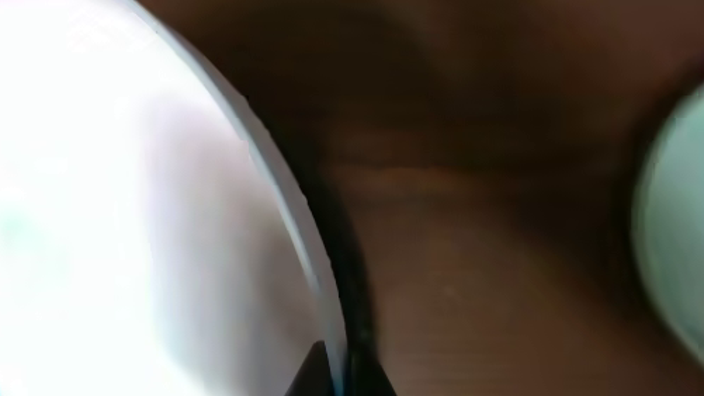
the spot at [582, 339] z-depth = 26.1 centimeters
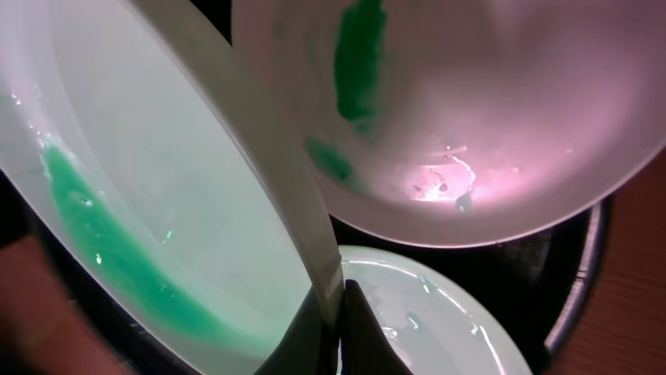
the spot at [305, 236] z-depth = 8.3 centimeters
